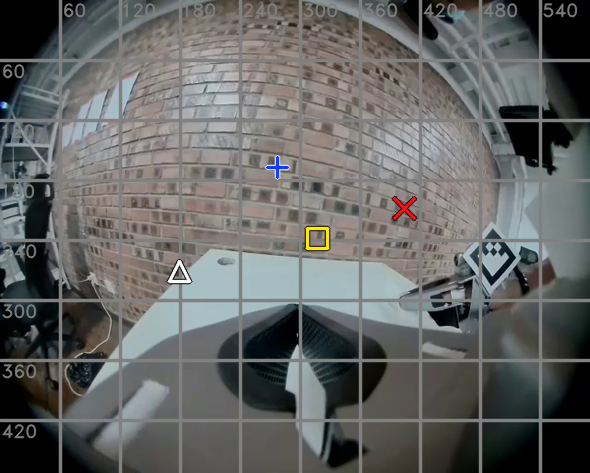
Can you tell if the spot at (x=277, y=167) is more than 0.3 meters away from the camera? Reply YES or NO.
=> YES
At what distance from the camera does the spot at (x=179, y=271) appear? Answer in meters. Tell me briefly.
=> The depth is 0.51 meters.
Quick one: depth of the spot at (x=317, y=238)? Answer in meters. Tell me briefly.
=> Estimated at 0.56 meters.
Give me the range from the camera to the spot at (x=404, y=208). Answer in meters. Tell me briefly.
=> It's roughly 0.59 meters from the lens.
